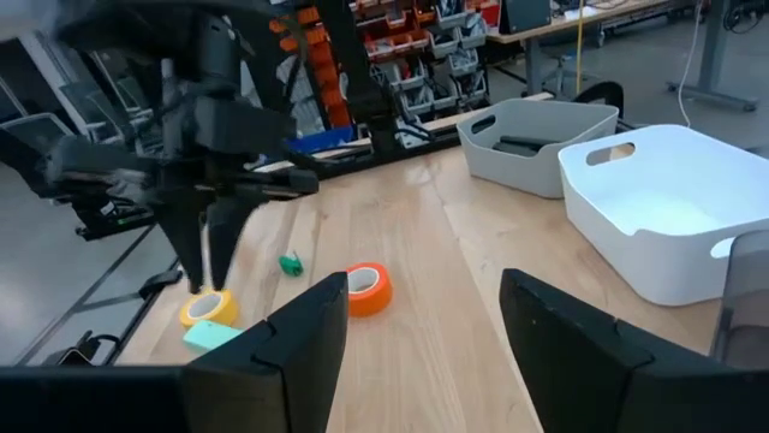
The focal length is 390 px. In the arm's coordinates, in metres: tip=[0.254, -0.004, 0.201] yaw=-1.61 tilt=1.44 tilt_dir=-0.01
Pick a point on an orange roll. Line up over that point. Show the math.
Orange roll: pixel (369, 286)
Where the gripper would land: below the image
Error right in the image: about -0.075 m
Error up in the image: about 0.253 m
Image right, in the arm's axes = (cos(yaw), sin(yaw)) = (cos(-1.61), sin(-1.61)) = (-0.039, -0.999)
Image up, in the arm's axes = (-sin(yaw), cos(yaw)) = (0.999, -0.039)
Move = error right * image right + error up * image up = -0.075 * (-0.039, -0.999) + 0.253 * (0.999, -0.039) = (0.256, 0.065) m
Goal = tip + move = (0.254, -0.004) + (0.256, 0.065) = (0.510, 0.061) m
Length of the move = sqrt(0.256^2 + 0.065^2) = 0.264 m
Lined up before the move (within 0.02 m)? 0.264 >= 0.02, so no
